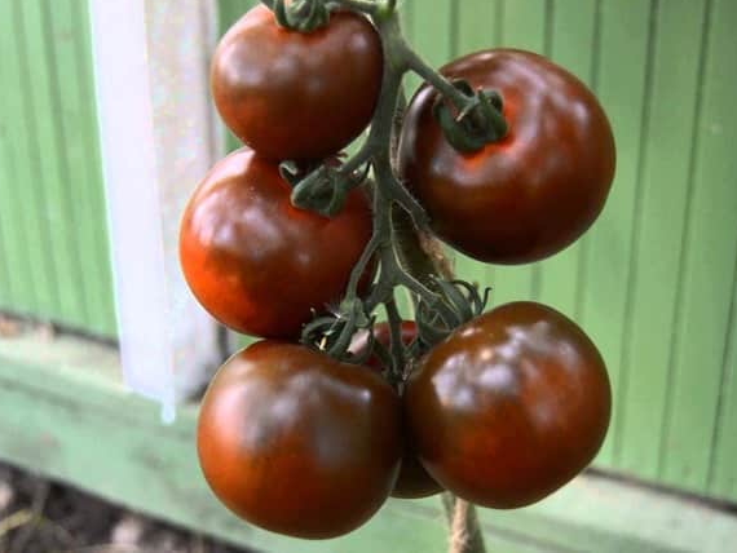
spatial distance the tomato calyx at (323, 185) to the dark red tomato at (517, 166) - 6 centimetres
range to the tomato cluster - 48 centimetres
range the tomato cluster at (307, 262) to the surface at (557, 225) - 8 centimetres
